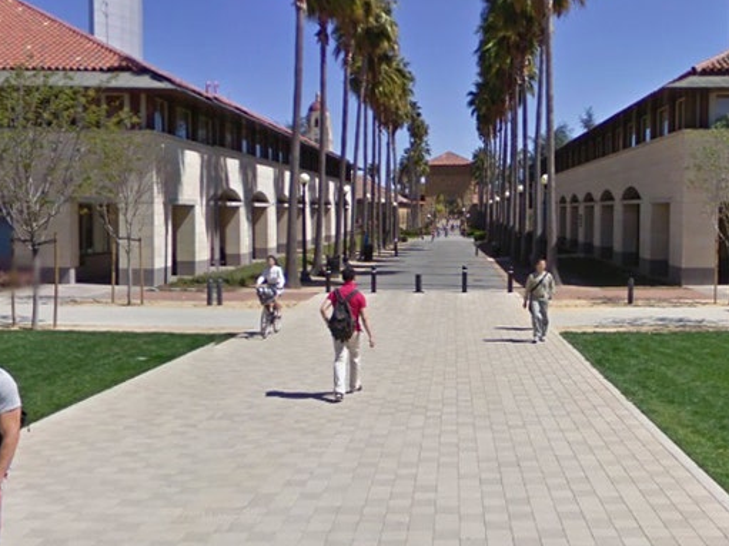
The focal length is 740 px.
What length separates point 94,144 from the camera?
18426 mm

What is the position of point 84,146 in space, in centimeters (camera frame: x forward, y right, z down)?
(1839, -681, -315)

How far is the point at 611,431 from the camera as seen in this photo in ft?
26.6

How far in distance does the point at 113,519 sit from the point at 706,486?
4.82 m

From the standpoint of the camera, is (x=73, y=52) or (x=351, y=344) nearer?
(x=351, y=344)

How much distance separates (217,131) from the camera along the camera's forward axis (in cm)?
3242

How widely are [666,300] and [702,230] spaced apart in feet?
15.9

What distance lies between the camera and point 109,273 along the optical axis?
1117 inches

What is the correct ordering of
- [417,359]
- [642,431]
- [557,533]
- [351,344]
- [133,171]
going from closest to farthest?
[557,533] < [642,431] < [351,344] < [417,359] < [133,171]

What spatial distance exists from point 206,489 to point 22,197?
11.8 metres

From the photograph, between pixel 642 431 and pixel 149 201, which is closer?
pixel 642 431

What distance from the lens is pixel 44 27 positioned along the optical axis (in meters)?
28.4

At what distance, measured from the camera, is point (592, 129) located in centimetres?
4327

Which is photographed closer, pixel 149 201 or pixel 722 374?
pixel 722 374

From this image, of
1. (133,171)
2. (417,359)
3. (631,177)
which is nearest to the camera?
(417,359)

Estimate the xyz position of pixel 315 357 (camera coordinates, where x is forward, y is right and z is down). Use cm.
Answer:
(1293, -81, 143)

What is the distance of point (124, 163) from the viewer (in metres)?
19.3

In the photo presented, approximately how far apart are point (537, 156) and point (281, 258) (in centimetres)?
1432

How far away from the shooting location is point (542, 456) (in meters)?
7.27

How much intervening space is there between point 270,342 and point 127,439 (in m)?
6.64

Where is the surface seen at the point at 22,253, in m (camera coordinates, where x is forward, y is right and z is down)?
(18.97, -8.52, -0.54)

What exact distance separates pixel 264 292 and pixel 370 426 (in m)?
7.05

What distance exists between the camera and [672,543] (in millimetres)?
5147
